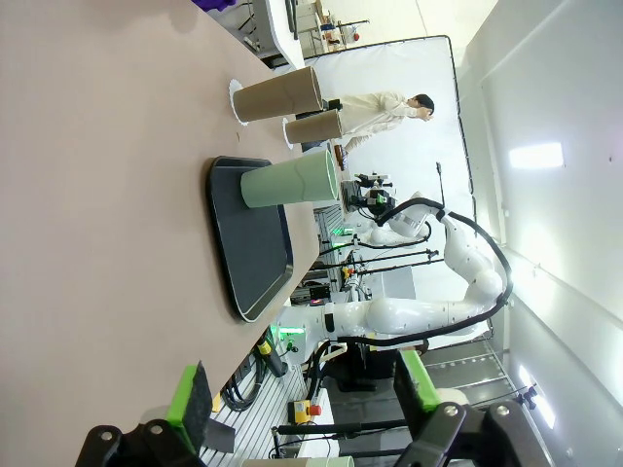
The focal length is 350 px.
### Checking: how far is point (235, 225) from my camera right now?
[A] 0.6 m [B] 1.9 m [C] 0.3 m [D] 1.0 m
[A] 0.6 m

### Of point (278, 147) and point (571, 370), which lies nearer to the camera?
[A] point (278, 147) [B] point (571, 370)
[A] point (278, 147)

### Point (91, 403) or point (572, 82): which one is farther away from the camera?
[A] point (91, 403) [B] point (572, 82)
[B] point (572, 82)

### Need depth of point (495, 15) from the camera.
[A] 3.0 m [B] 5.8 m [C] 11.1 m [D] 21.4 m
[A] 3.0 m

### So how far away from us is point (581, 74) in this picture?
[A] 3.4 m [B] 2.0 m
[B] 2.0 m

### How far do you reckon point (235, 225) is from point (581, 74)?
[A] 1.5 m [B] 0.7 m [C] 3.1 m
[C] 3.1 m

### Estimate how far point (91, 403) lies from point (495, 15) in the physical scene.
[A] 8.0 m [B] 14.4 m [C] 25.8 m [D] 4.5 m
[D] 4.5 m

